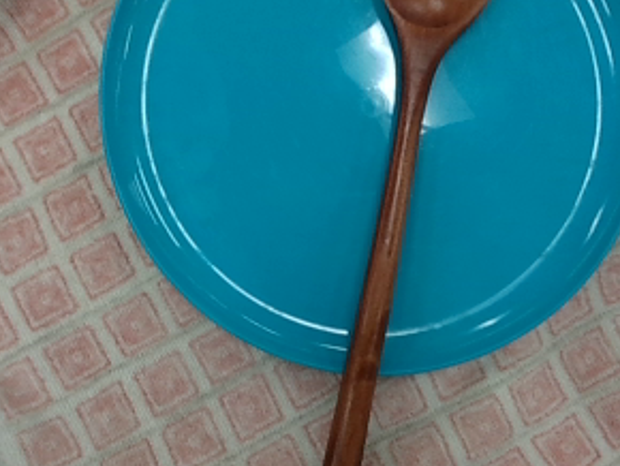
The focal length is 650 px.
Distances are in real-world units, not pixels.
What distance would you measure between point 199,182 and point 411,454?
0.114 m

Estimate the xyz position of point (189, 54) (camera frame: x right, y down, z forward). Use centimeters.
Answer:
(-4.0, -5.9, 21.8)

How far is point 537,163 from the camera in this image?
215mm

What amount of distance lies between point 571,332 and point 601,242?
0.111ft

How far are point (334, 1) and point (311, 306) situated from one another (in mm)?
102

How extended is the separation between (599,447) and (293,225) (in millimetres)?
126

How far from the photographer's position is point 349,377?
203 millimetres

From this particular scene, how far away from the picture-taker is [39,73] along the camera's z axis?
0.745ft

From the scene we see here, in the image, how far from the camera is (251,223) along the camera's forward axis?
217mm

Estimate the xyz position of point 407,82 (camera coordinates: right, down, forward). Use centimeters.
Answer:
(3.1, -4.9, 21.0)

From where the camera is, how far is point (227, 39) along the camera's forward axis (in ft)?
0.714

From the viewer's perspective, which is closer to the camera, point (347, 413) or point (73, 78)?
point (347, 413)

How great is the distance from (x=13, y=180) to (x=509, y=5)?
0.178 metres

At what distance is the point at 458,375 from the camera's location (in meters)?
0.219

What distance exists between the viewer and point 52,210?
227mm

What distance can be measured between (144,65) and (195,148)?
0.032m

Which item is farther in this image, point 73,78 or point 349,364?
point 73,78

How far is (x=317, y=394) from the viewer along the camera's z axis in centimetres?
21.9

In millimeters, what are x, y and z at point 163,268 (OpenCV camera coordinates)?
(-47, 11, 211)

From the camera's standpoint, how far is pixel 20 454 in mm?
222
